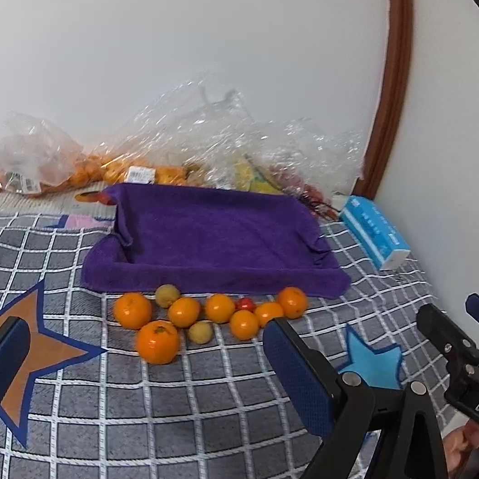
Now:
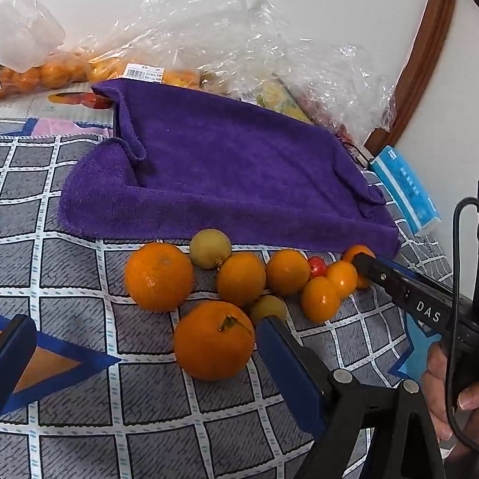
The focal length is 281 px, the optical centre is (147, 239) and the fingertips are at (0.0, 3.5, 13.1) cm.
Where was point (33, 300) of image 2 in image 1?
[65, 321]
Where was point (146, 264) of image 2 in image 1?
[123, 303]
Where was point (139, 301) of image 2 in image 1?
[120, 323]
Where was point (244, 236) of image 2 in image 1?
[193, 287]
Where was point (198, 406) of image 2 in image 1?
[147, 378]
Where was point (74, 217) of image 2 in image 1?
[89, 280]
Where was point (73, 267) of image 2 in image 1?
[87, 305]
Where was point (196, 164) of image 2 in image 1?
[170, 243]
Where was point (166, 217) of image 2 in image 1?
[141, 279]
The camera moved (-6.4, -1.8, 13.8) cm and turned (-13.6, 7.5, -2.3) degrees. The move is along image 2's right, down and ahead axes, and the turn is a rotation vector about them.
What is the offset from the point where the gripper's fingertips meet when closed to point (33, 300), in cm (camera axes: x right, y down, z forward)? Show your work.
Same point in image 1: (65, 321)
Lens distortion: too large to triangulate
Estimated depth ≈ 14.7 cm
Right of the camera ≈ -6.4 cm
Down from the camera ≈ 3.5 cm
From the fingertips = (right, down, depth) - fingertips = (-6.4, 3.5, 14.7) - (0.0, 3.5, 13.1) = (-6.4, 0.0, 1.6) cm
Is that point where the fingertips would close? no
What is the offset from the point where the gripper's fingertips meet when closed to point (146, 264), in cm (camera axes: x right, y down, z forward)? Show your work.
Same point in image 1: (123, 303)
Lens distortion: small
Corrected for the turn = (123, 303) rotated by (13.6, -7.5, 2.3) degrees = (85, 234)
Parallax in x = 85 - 146 = -61 px
Pixels from centre = 85 - 147 = -62 px
Depth = (focal length * move right - pixels from centre * move ahead) / parallax = (281 * (-6.4) - (-62) * 13.8) / (-61) = (-1798.4 - (-855.6)) / (-61) = -942.8 / (-61) = 15.5 cm
Right of the camera = (x - centre x) * depth / focal length = (146 - 147) * 15.5 / 281 = -0.1 cm
Down from the camera = (y - centre y) * depth / focal length = (264 - 239) * 15.5 / 281 = 1.4 cm
From the fingertips = (right, down, depth) - fingertips = (-0.1, 1.4, 15.5) - (0.0, 3.5, 13.1) = (-0.1, -2.1, 2.4) cm
Is that point where the fingertips would close? no
